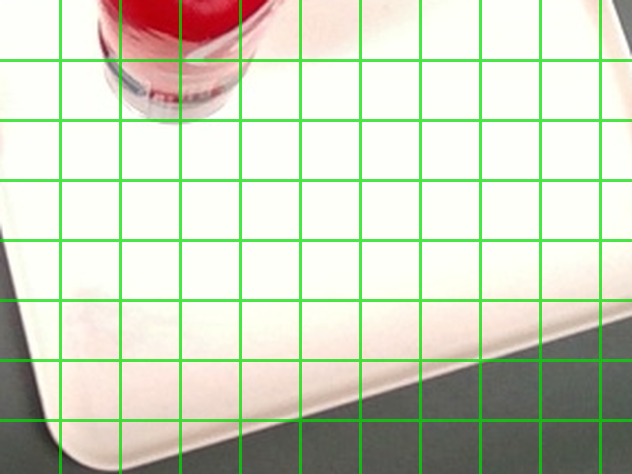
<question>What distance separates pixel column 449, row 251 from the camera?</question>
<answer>49.4 centimetres</answer>
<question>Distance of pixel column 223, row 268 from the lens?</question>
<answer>45.9 centimetres</answer>
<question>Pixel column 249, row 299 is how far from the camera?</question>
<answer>46.1 centimetres</answer>
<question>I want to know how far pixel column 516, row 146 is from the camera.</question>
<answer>51.1 centimetres</answer>
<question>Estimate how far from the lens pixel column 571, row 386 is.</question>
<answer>50.7 centimetres</answer>
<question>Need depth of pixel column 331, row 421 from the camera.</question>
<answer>46.9 centimetres</answer>
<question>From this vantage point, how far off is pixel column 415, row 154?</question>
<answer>49.4 centimetres</answer>
